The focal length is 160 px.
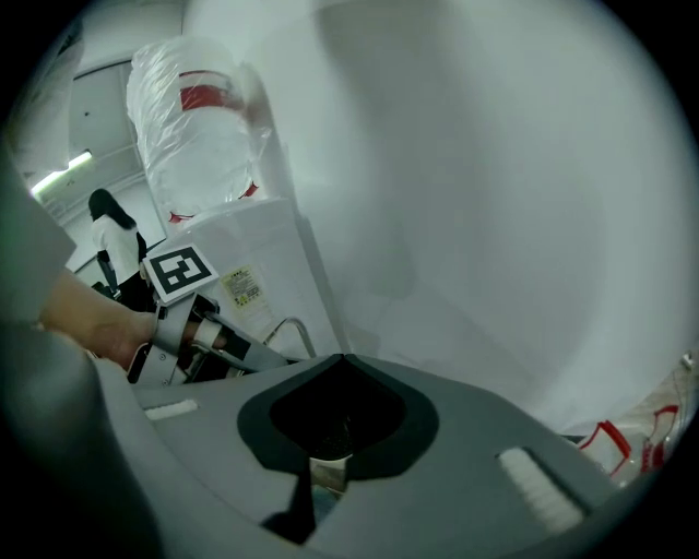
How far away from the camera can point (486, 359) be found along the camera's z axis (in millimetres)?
259

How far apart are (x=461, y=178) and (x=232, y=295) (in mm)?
385

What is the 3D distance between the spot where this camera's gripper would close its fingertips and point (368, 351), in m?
0.443

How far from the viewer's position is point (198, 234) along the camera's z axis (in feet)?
0.643

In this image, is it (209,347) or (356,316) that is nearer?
(209,347)

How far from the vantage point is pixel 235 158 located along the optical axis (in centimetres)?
23.5

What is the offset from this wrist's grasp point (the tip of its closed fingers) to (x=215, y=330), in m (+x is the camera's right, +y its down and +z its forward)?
(-0.124, -0.001, 0.026)

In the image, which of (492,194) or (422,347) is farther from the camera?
(422,347)

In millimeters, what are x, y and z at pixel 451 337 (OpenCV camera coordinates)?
(202, 120, 287)

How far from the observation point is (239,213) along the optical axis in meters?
0.239

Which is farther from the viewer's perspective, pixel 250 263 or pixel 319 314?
pixel 319 314

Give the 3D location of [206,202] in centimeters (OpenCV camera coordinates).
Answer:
(-27.0, -14.3, 24.0)

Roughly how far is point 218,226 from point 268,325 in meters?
0.210

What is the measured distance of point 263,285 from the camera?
0.296 meters

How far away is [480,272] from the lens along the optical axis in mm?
203

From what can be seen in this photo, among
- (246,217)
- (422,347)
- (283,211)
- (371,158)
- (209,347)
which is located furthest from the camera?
(422,347)

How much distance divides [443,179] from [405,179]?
2.01 inches

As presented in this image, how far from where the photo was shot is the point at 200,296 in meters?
0.124

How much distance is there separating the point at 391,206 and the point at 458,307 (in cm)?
19.9

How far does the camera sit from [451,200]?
0.181 metres

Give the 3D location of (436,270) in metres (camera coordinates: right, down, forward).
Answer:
(0.137, -0.012, 0.243)

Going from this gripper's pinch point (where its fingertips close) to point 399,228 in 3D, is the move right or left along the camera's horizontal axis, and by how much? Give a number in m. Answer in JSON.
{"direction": "right", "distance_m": 0.084}

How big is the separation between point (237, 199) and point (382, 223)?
0.995 feet

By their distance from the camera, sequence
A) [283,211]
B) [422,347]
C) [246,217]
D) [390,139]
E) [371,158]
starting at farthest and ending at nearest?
[422,347], [283,211], [246,217], [371,158], [390,139]

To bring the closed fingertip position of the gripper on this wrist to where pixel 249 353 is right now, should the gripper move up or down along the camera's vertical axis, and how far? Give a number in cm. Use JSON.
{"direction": "down", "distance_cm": 2.3}

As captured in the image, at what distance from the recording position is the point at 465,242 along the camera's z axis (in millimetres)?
197

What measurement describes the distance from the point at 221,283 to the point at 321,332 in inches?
11.05
